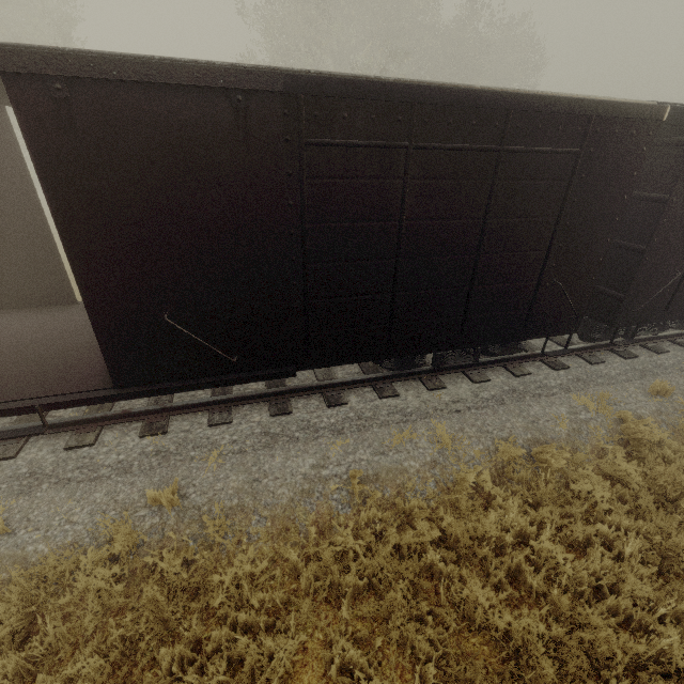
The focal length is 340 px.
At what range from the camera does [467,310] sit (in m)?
5.60

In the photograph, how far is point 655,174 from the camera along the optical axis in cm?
594

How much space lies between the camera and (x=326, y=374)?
23.4ft

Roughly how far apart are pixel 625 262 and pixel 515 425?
3827 mm

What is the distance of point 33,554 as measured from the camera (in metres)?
4.13

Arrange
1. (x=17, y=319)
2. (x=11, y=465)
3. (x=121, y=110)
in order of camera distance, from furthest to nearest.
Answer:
(x=17, y=319) > (x=11, y=465) > (x=121, y=110)

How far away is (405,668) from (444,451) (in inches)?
110

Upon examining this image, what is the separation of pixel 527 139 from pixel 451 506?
209 inches

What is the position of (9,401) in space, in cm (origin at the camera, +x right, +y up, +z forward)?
(-421, -75, 433)

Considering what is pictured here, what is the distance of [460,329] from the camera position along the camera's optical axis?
19.0ft

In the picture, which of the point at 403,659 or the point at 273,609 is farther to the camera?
the point at 273,609

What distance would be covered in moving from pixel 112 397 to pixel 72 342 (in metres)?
1.97

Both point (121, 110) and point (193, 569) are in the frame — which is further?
point (193, 569)

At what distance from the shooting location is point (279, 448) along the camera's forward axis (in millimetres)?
5602

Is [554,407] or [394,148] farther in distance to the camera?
[554,407]

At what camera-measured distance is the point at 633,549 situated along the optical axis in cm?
449

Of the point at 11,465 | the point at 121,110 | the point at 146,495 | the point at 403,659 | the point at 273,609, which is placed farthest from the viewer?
the point at 11,465

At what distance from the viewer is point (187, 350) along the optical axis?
460 cm

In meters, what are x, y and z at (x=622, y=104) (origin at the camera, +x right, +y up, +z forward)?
(3.82, 3.23, 4.65)

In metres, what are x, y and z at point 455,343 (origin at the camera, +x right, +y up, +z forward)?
(1.97, -0.03, 5.93)

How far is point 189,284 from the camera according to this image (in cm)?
421

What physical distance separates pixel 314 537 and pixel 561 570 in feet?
10.3

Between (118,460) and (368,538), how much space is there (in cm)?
388
